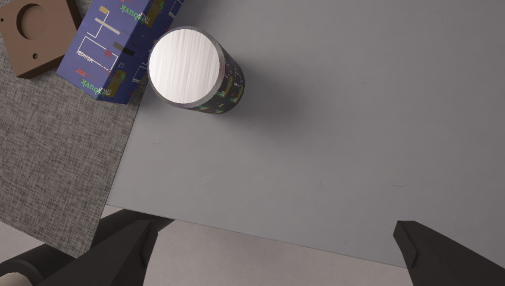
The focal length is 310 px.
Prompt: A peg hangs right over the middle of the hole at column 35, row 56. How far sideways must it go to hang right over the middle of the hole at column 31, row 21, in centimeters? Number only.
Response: 4

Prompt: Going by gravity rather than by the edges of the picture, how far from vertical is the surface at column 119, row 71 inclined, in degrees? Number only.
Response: 0

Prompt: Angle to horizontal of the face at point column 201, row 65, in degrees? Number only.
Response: 0

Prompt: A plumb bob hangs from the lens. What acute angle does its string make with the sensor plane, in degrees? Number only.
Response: 81

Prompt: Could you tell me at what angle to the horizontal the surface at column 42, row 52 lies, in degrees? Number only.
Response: 0

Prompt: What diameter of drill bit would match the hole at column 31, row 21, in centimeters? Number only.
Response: 5

